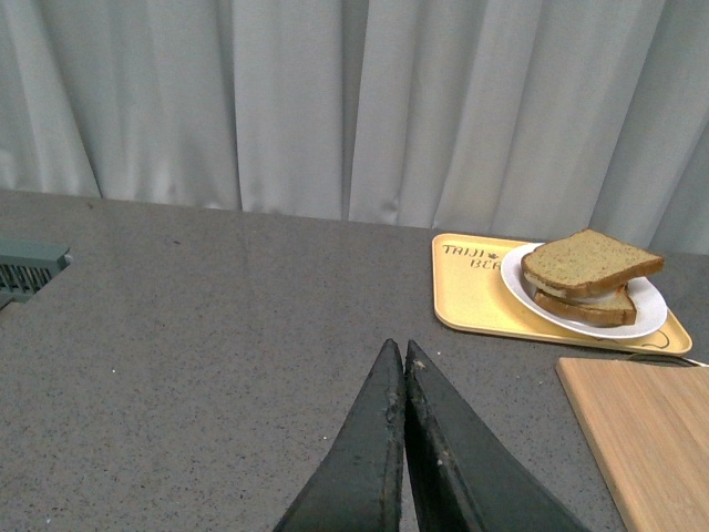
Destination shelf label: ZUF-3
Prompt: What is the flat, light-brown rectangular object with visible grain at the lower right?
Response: It is a wooden board.

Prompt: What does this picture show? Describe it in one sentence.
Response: A dark gripper reaches over a speckled grey tabletop that holds a sandwich on a white plate, a yellow tray under the plate and a wooden board, with pale grey curtains behind.

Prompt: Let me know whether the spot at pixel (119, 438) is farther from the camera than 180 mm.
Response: Yep.

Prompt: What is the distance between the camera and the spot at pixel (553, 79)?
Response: 606 mm.

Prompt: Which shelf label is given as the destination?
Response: ZUF-3

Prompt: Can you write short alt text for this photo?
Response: A sandwich on a white plate and yellow tray, seen past a robot gripper on a grey table.

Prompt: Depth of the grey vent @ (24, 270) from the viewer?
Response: 625 mm.

